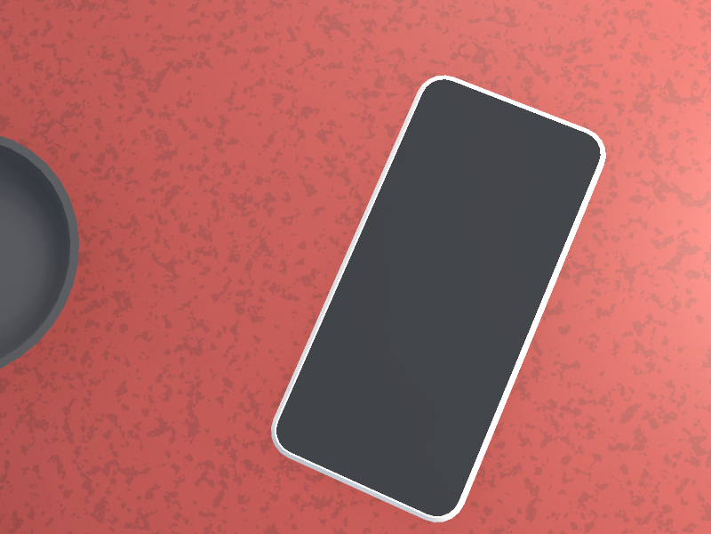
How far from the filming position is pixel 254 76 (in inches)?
14.33

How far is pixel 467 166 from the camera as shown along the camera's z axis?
0.34 m

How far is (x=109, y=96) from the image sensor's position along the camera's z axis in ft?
1.20

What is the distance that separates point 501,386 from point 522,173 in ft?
0.24

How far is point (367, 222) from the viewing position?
34.4 cm

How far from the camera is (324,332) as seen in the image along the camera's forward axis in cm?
33.9

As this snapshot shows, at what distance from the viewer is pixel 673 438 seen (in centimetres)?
33.3

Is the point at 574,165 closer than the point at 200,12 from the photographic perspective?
Yes

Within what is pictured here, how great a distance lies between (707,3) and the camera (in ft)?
1.17

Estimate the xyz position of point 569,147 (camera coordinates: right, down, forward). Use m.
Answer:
(0.074, -0.041, 0.343)

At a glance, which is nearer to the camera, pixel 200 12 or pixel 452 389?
pixel 452 389

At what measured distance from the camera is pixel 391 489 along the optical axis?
32.9cm

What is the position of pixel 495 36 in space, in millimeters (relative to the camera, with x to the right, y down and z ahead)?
(51, -83, 359)

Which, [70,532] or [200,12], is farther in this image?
[200,12]

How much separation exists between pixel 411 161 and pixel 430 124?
0.59 inches

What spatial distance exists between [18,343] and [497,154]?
176 mm
